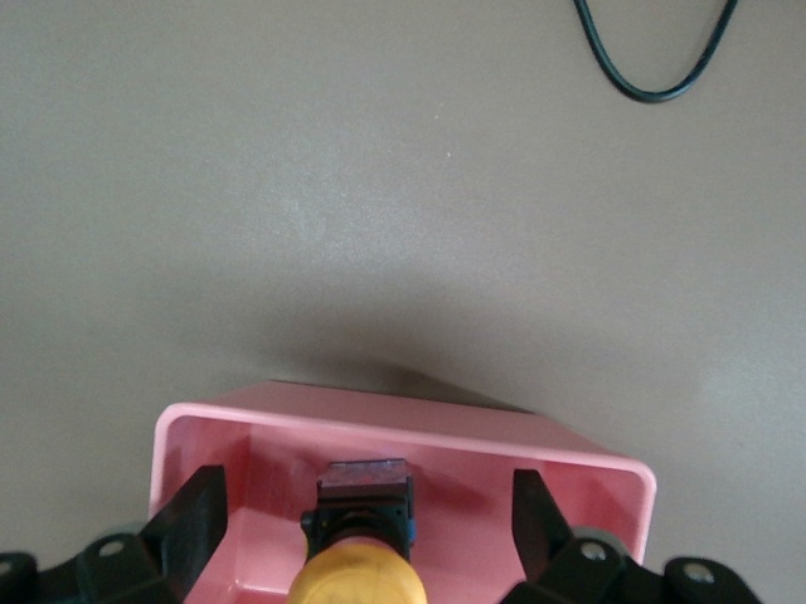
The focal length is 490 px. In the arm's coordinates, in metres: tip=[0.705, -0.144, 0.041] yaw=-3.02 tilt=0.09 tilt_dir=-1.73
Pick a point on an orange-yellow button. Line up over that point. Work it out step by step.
Orange-yellow button: pixel (355, 573)
Where the gripper would land: (377, 440)
Error right in the image ≈ -0.003 m
Error up in the image ≈ -0.011 m
Image right, in the arm's axes = (cos(yaw), sin(yaw)) = (cos(-3.02), sin(-3.02)) = (-0.993, -0.121)
Image up, in the arm's axes = (-sin(yaw), cos(yaw)) = (0.121, -0.993)
Move = error right * image right + error up * image up = -0.003 * (-0.993, -0.121) + (-0.011) * (0.121, -0.993) = (0.002, 0.011) m
Goal = tip + move = (0.705, -0.144) + (0.002, 0.011) = (0.707, -0.133) m
Distance to move = sqrt(0.002^2 + 0.011^2) = 0.011 m
Lined up to begin with (within 0.02 m)? 0.011 < 0.02, so yes
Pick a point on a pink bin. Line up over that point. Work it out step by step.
Pink bin: pixel (416, 434)
Where the gripper would land: (377, 440)
Error right in the image ≈ 0.014 m
Error up in the image ≈ 0.021 m
Image right, in the arm's axes = (cos(yaw), sin(yaw)) = (cos(-3.02), sin(-3.02)) = (-0.993, -0.121)
Image up, in the arm's axes = (-sin(yaw), cos(yaw)) = (0.121, -0.993)
Move = error right * image right + error up * image up = 0.014 * (-0.993, -0.121) + 0.021 * (0.121, -0.993) = (-0.011, -0.023) m
Goal = tip + move = (0.705, -0.144) + (-0.011, -0.023) = (0.694, -0.167) m
Distance to move = sqrt((-0.011)^2 + (-0.023)^2) = 0.025 m
Lined up to begin with (within 0.02 m)? 0.025 >= 0.02, so no
